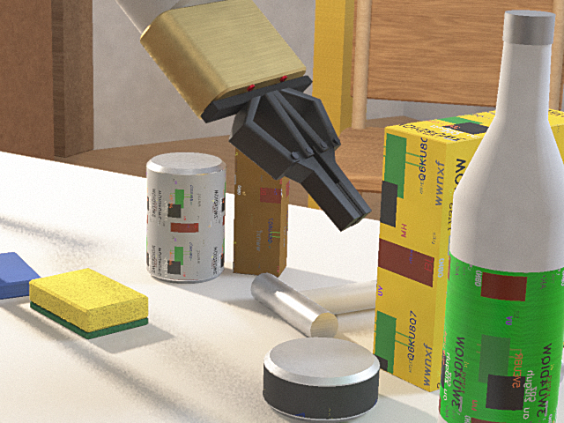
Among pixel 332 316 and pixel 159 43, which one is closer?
pixel 159 43

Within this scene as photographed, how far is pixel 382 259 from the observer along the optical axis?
0.980 metres

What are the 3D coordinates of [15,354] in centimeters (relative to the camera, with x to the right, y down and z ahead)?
(-21.1, 11.3, 100.7)

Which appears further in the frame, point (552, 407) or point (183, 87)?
point (552, 407)

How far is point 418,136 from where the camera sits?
3.047ft

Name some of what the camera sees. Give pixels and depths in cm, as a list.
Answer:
- bottle (508, 250): 76.4 cm

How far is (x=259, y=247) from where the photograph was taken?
1204mm

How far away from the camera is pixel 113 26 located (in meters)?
4.256

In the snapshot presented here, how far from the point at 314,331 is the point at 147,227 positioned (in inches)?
8.91

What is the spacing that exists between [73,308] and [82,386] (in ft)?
0.368

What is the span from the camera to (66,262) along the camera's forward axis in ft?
4.049

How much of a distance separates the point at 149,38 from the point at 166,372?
35.6 centimetres

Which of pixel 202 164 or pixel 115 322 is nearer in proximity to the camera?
pixel 115 322

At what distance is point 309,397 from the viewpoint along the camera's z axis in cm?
89.5

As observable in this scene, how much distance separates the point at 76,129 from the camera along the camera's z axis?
13.864 ft

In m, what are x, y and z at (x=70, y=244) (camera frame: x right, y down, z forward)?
(-0.215, 0.033, 1.289)

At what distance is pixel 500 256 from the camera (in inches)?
30.17

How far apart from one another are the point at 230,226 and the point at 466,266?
0.611 m
